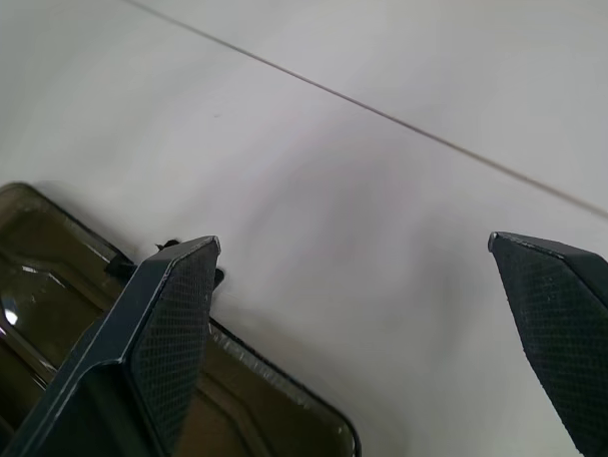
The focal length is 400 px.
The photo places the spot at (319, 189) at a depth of 192 millimeters.
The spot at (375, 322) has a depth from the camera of 153 millimeters.
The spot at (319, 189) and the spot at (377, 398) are 97 millimeters apart.
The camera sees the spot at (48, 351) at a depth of 161 millimeters.
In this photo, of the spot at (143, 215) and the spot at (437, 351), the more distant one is the spot at (143, 215).
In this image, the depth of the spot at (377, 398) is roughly 136 millimeters.
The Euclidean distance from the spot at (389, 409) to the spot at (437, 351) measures 26 millimeters.
